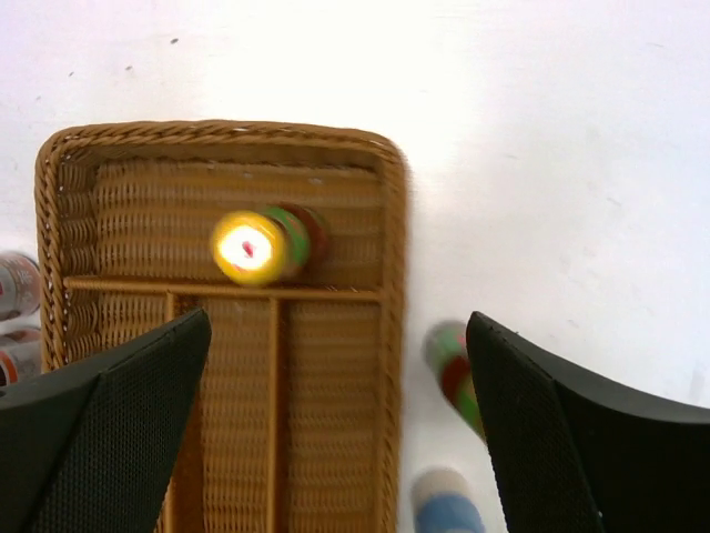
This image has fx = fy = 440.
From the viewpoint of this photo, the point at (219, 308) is 40 cm away.
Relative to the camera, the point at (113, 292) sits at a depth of 40 cm.
